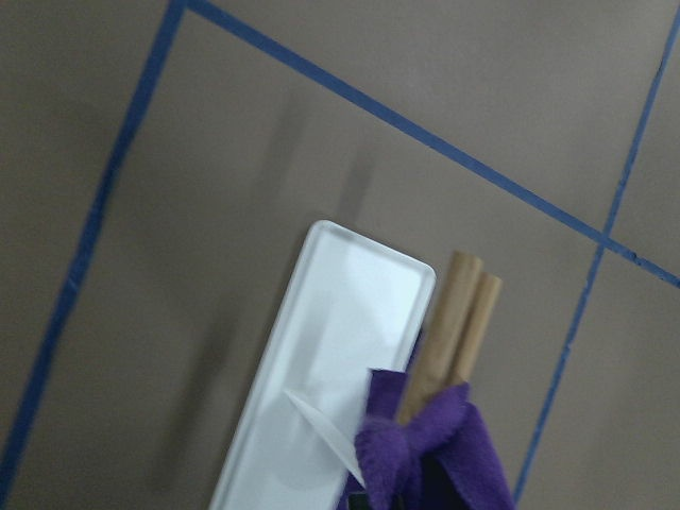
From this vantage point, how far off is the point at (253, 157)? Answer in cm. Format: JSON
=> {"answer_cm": 32.8}
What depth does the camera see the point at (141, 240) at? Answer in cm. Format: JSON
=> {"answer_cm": 30.8}
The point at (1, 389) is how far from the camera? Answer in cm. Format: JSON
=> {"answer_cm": 28.6}
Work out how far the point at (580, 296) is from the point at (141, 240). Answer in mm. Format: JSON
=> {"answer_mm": 386}
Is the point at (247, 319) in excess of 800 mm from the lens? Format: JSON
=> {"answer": false}
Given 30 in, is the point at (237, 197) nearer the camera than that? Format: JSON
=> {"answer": true}
